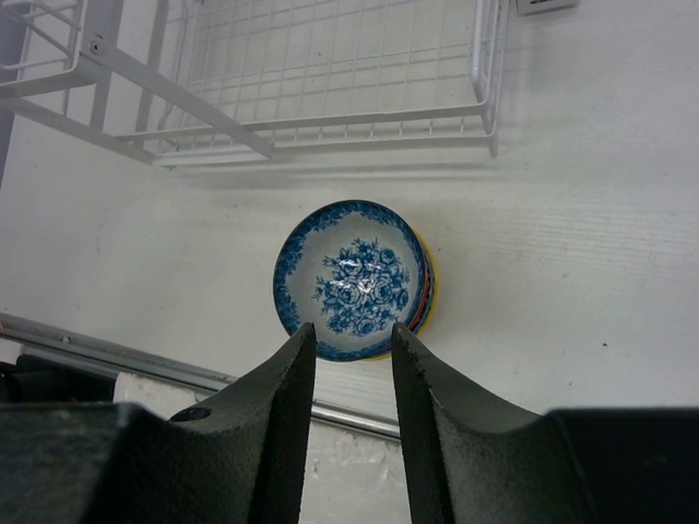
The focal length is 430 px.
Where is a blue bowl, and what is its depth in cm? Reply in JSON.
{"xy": [355, 278], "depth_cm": 34.8}
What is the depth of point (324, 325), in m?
0.338
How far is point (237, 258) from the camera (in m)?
0.477
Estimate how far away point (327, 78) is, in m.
0.457
